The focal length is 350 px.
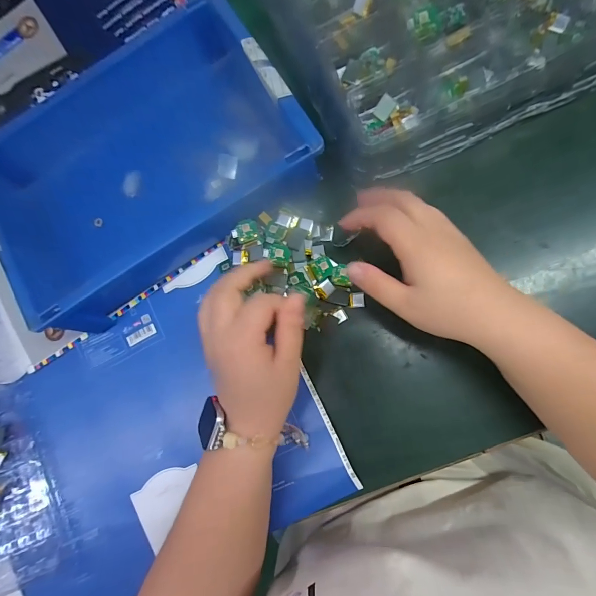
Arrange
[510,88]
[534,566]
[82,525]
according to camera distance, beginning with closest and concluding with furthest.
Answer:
[534,566] → [510,88] → [82,525]

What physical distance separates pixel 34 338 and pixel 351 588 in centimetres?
40.4

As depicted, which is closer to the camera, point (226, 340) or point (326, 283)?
point (226, 340)

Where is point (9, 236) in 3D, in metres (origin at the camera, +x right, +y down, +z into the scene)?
(-0.272, -0.054, 0.354)

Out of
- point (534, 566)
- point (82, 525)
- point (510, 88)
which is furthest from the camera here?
point (82, 525)

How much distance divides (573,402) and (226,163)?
37.1 centimetres

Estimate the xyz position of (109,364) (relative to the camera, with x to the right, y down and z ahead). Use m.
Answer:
(-0.198, 0.074, 0.373)

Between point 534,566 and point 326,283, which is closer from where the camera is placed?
point 534,566

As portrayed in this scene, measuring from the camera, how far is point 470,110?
0.319 meters

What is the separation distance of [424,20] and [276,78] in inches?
5.58

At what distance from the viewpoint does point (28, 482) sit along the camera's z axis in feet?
1.186

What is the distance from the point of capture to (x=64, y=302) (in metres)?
0.321

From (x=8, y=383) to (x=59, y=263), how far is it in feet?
0.495

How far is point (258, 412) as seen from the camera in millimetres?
265

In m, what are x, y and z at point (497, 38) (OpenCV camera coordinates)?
(0.176, -0.223, 0.325)

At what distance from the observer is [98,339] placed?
1.252ft

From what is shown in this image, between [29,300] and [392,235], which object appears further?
[29,300]

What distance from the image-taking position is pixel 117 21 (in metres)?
0.477

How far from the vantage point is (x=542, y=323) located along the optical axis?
0.242 m

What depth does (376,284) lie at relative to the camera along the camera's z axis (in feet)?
0.885

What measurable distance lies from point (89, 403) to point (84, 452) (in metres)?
0.051

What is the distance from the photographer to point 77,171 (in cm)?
40.5

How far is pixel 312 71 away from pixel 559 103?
23.1 centimetres
